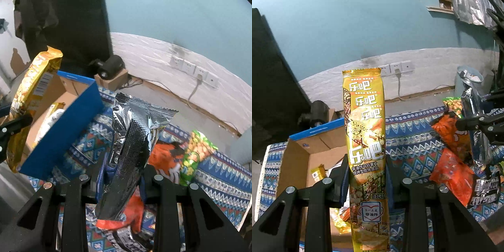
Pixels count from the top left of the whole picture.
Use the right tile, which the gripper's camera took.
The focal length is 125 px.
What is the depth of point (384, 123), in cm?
11.1
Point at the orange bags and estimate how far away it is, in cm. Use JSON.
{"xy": [452, 171], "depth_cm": 22.8}
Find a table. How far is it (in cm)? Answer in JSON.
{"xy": [409, 138], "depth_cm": 35.1}
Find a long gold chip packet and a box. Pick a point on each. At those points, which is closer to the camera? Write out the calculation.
Long gold chip packet: pixel (365, 118), depth ≈ 10.9 cm
Box: pixel (310, 151), depth ≈ 40.3 cm
Compare the depths: 10.9 < 40.3
Answer: long gold chip packet
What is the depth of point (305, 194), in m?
0.066
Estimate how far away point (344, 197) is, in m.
0.074
